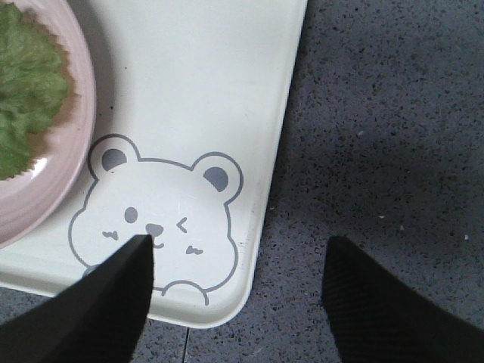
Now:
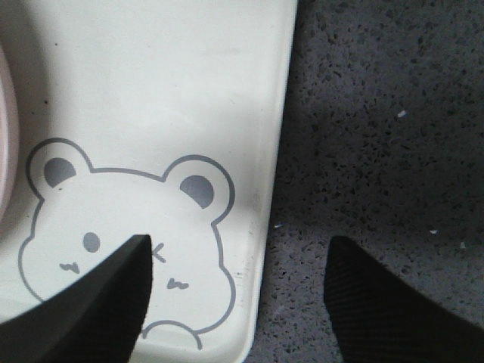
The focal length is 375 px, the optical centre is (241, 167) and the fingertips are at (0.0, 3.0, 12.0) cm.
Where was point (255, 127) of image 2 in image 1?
[262, 135]
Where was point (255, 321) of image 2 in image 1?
[251, 283]
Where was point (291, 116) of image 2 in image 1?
[286, 129]
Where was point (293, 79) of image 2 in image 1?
[289, 104]
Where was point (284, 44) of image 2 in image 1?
[286, 80]
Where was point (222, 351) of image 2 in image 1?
[222, 306]
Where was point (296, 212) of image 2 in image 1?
[286, 198]
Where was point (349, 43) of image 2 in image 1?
[328, 84]
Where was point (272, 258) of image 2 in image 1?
[266, 233]
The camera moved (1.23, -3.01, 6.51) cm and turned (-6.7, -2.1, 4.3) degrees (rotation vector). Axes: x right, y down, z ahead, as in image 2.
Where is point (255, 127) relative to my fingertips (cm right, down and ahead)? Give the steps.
In image 1: (262, 135)
Lens distortion: small
Without the rotation = (262, 135) rotated by (6.7, 2.1, -4.3) degrees = (272, 88)
Shift in y = 88 - 127 = -39 px
Pixels from centre = 88 - 167 = -79 px
Depth = (focal length · move down - pixels from centre · move ahead) / shift = (375 · (-3.01) - (-79) · 6.51) / (-39) = (-1128.75 - (-514.29)) / (-39) = -614.46 / (-39) = 15.8 cm
Right of the camera = (x - centre x) · depth / focal length = (255 - 241) · 15.8 / 375 = 0.6 cm
Down from the camera = (y - centre y) · depth / focal length = (127 - 167) · 15.8 / 375 = -1.7 cm
Offset = (right, down, depth) - fingertips = (0.6, -1.7, 15.8) - (0.0, 3.0, 12.0) = (0.6, -4.7, 3.8) cm
Between the fingers? no
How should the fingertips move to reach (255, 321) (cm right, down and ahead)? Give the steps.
In image 1: (251, 283)
Lens distortion: small
Without the rotation = (251, 283) rotated by (6.7, 2.1, -4.3) degrees = (271, 235)
Shift in y = 235 - 321 = -86 px
Pixels from centre = 235 - 167 = 68 px
Depth = (focal length · move down - pixels from centre · move ahead) / shift = (375 · (-3.01) - 68 · 6.51) / (-86) = (-1128.75 - 442.68) / (-86) = -1571.43 / (-86) = 18.3 cm
Right of the camera = (x - centre x) · depth / focal length = (255 - 241) · 18.3 / 375 = 0.7 cm
Down from the camera = (y - centre y) · depth / focal length = (321 - 167) · 18.3 / 375 = 7.5 cm
Offset = (right, down, depth) - fingertips = (0.7, 7.5, 18.3) - (0.0, 3.0, 12.0) = (0.7, 4.5, 6.3) cm
Between the fingers? no
